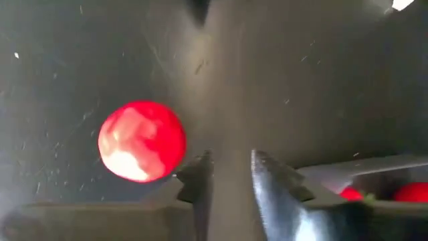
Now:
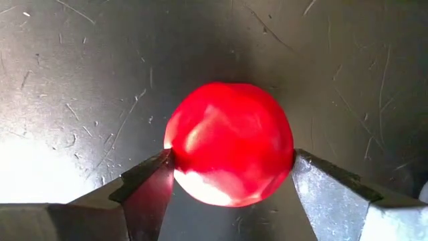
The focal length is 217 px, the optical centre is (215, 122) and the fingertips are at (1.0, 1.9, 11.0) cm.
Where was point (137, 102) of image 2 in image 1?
[84, 119]
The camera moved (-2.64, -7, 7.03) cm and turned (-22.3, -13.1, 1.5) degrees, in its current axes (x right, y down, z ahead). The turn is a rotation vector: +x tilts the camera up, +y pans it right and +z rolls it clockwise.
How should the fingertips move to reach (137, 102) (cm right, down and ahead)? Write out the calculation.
In image 1: (84, 119)
Lens distortion: small
Without the rotation = (84, 119) rotated by (22.3, 13.1, -1.5) degrees = (136, 37)
Shift in y = 37 - 102 = -65 px
Pixels from centre = 37 - 122 = -85 px
Depth = (focal length · move down - pixels from centre · move ahead) / shift = (217 · (-7) - (-85) · 7.03) / (-65) = (-1519 - (-597.55)) / (-65) = -921.45 / (-65) = 14.2 cm
Right of the camera = (x - centre x) · depth / focal length = (137 - 215) · 14.2 / 217 = -5.1 cm
Down from the camera = (y - centre y) · depth / focal length = (102 - 122) · 14.2 / 217 = -1.3 cm
Offset = (right, down, depth) - fingertips = (-5.1, -1.3, 14.2) - (1.0, 1.9, 11.0) = (-6.1, -3.2, 3.2) cm
Is that point where the fingertips would close? no
